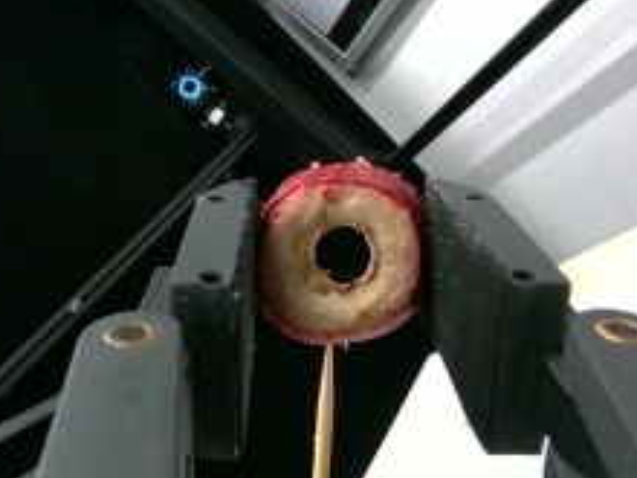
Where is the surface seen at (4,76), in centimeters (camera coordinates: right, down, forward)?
(-71.1, -36.7, 136.4)

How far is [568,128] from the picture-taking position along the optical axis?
5.041ft

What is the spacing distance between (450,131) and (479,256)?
1701 mm

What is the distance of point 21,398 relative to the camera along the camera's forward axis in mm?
1193

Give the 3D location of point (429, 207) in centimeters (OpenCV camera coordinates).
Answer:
(1.9, -0.6, 10.9)

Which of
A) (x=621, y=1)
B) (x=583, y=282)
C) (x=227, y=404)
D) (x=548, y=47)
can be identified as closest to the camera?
(x=227, y=404)

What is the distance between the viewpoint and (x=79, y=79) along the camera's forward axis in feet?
4.713

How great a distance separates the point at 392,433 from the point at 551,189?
1.214 meters

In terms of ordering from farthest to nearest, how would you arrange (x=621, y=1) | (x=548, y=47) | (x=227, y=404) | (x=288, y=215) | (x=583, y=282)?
1. (x=548, y=47)
2. (x=621, y=1)
3. (x=583, y=282)
4. (x=288, y=215)
5. (x=227, y=404)

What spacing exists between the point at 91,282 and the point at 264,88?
60.9 cm

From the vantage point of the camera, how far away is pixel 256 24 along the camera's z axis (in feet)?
5.100

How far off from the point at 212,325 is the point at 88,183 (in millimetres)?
1403

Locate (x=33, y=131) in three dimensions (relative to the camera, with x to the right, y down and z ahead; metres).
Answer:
(-0.637, -0.239, 1.358)

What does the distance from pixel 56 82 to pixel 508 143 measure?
1.131m

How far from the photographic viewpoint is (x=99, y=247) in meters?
1.352

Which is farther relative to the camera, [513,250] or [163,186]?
[163,186]

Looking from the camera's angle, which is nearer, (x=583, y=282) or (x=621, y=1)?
(x=583, y=282)

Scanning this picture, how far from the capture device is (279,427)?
1356mm

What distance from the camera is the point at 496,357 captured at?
0.080m

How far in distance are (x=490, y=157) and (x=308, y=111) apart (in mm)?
524

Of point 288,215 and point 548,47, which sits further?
point 548,47

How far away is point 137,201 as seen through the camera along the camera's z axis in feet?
4.651

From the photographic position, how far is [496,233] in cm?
8.7
